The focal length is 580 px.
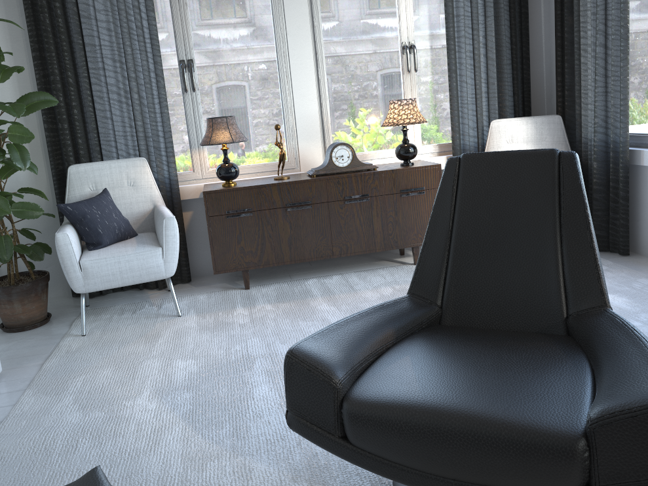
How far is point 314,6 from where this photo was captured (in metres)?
3.58

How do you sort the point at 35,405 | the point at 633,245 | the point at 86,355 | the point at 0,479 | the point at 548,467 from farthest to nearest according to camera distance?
the point at 633,245 > the point at 86,355 > the point at 35,405 > the point at 0,479 > the point at 548,467

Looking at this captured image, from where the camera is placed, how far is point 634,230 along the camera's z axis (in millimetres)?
3370

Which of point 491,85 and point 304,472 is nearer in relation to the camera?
point 304,472

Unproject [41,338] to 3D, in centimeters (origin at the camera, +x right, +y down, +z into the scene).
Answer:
(-142, 48, 294)

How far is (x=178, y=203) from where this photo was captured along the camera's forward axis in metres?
3.55

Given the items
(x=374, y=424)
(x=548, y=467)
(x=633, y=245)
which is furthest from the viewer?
(x=633, y=245)

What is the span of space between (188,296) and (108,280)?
58cm

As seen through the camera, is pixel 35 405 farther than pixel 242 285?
No

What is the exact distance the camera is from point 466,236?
169 cm

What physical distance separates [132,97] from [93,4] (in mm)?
559

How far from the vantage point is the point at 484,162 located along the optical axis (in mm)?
1711

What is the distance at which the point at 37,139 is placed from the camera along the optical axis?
11.4 feet

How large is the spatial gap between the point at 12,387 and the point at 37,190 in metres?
1.17

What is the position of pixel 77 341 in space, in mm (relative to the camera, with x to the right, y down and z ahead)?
(-1196, 478, 2839)

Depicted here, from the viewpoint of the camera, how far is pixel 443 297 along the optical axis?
5.61 feet

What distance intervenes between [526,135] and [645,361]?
2.70 meters

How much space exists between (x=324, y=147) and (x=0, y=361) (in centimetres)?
220

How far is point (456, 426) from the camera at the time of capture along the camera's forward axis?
3.87ft

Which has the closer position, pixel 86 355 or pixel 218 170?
pixel 86 355

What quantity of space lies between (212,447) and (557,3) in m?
3.27

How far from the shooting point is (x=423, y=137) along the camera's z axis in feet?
12.8

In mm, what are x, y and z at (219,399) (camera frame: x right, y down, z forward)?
(-377, 563, 2111)
